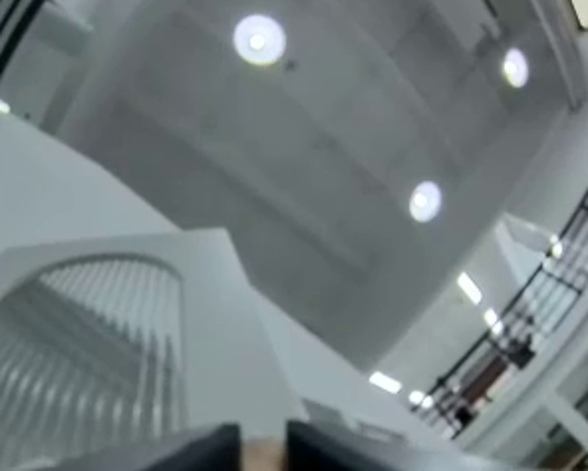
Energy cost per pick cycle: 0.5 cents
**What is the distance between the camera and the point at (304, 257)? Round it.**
4.9 m

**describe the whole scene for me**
The camera is tilted and looking up at a high grey ceiling with bright round lights. A large white structure with an arched, ribbed recess fills the lower left, and a dark railing runs along an upper level at the right. Blurry dark shapes, probably the gripper's fingers, show at the bottom edge.

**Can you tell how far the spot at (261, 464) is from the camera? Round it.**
0.1 m

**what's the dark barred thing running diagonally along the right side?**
a railing on an upper level

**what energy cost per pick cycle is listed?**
0.5 cents

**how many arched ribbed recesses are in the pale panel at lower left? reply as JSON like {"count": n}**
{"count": 1}

